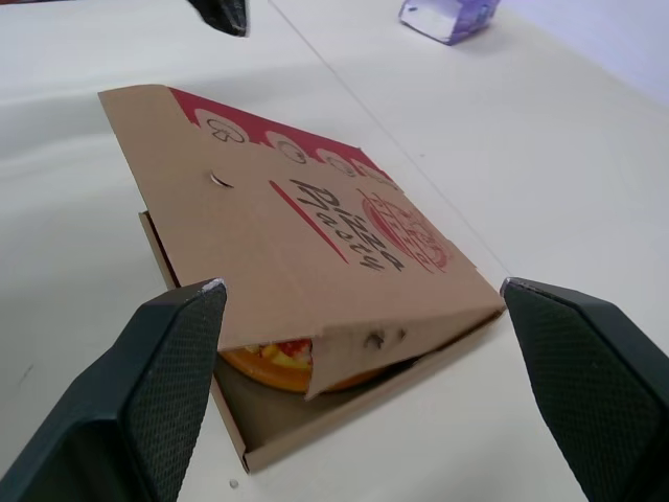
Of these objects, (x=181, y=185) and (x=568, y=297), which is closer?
(x=568, y=297)

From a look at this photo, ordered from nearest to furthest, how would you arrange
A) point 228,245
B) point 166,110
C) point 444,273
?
point 228,245
point 166,110
point 444,273

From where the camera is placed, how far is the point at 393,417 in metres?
0.241

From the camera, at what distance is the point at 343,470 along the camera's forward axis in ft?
0.724

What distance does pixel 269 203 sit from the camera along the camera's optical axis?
187 mm

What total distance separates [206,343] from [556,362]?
2.80 inches

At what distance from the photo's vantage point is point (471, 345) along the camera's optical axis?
0.274 meters

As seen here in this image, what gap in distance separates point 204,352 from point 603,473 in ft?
0.247

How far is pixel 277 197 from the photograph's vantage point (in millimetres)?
197

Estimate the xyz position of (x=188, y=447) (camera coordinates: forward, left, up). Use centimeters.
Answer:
(7.5, 2.7, -3.6)

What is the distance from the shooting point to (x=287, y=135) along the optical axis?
0.269 m

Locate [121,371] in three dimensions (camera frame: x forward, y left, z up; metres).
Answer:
(0.061, 0.032, -0.018)

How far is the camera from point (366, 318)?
163 mm

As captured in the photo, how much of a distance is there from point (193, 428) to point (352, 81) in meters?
0.473

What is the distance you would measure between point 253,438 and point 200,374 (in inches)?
6.39

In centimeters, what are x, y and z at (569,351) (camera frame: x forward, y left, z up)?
(7.5, -4.4, -1.9)

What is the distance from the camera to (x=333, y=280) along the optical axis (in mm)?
170

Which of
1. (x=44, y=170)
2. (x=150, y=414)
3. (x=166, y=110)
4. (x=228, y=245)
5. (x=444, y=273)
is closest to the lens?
(x=150, y=414)

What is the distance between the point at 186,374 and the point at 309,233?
0.394 ft

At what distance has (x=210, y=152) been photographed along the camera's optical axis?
19.2 cm

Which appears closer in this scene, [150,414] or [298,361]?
[150,414]
